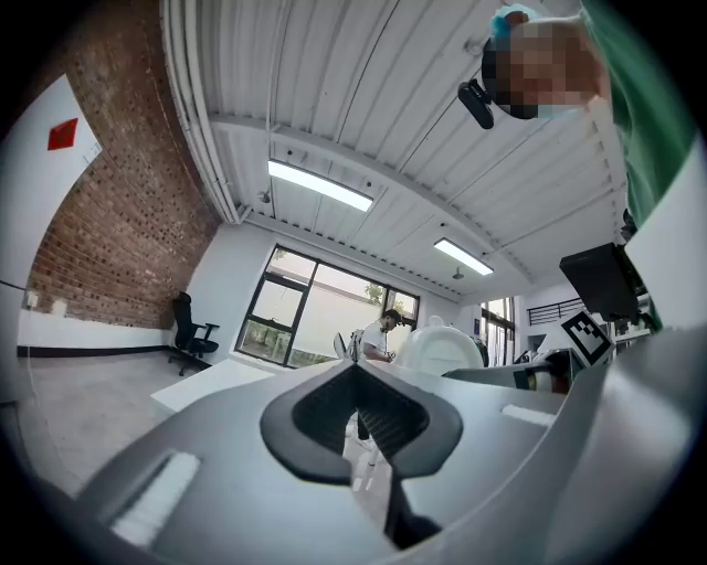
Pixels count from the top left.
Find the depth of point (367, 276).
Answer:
That's 377.7 cm.
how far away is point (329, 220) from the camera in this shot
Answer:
I'd say 276.7 cm.
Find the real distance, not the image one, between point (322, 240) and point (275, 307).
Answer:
I'd say 160.1 cm.
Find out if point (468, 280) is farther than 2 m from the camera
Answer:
Yep.
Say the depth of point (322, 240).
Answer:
That's 324.6 cm.
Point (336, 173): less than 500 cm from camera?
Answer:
Yep.
